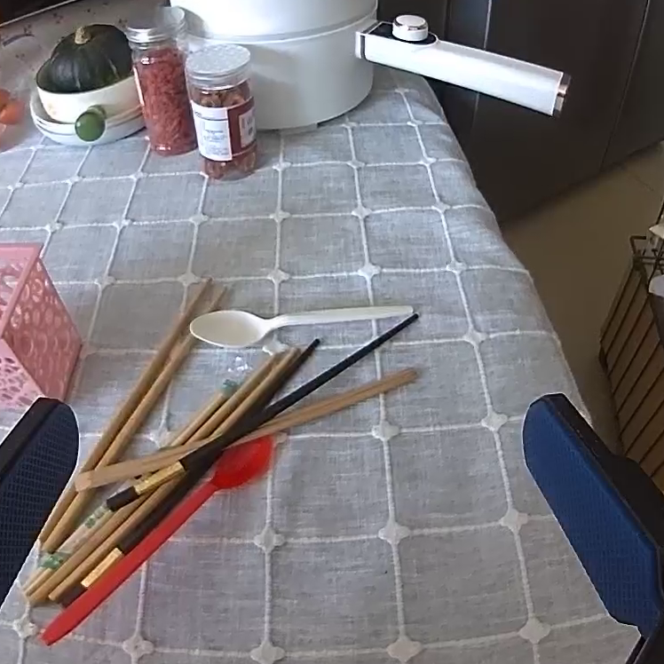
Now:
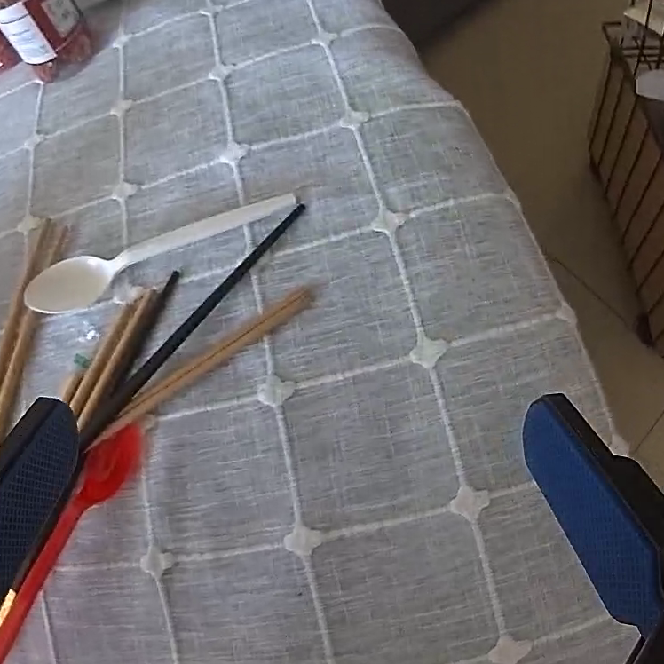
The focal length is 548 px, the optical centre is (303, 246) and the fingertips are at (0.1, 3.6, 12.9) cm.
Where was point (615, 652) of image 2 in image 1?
[611, 646]
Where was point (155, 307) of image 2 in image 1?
[298, 360]
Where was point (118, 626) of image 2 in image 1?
[217, 591]
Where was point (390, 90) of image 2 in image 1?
[483, 253]
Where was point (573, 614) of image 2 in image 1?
[580, 610]
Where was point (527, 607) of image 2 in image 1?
[548, 599]
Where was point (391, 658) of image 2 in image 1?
[447, 629]
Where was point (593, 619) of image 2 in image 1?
[595, 615]
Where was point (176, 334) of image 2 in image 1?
[314, 381]
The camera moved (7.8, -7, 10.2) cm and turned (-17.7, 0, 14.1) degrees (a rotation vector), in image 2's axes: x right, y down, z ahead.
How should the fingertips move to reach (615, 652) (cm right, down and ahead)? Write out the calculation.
Same point in image 1: (611, 646)
Lens distortion: too large to triangulate
Depth by eye ≈ 15.2 cm
Right of the camera ≈ 13.0 cm
Down from the camera ≈ 16.9 cm
From the fingertips = (right, down, depth) − fingertips = (13.0, 16.9, 15.2) − (0.1, 3.6, 12.9) = (12.9, 13.3, 2.3) cm
Would closing now pinch that exact spot? no
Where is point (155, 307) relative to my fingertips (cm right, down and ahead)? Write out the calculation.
Same point in image 1: (298, 360)
Lens distortion: small
With the camera's turn undone = (298, 360) rotated by (17.7, 0, -14.1) degrees = (305, 188)
Parallax in x = 305 − 155 = 150 px
Pixels from centre = 305 − 303 = 2 px
Depth = (focal length × move right − pixels from centre × move ahead) ÷ parallax = (548 × 7.8 − 2 × 10.2) ÷ 150 = (4274.4 − 20.4) ÷ 150 = 4254 ÷ 150 = 28.4 cm
Right of the camera ≈ -7.8 cm
Down from the camera ≈ 3.3 cm
From the fingertips = (right, down, depth) − fingertips = (-7.8, 3.3, 28.4) − (0.1, 3.6, 12.9) = (-7.9, -0.3, 15.5) cm
Would closing now pinch that exact spot? no
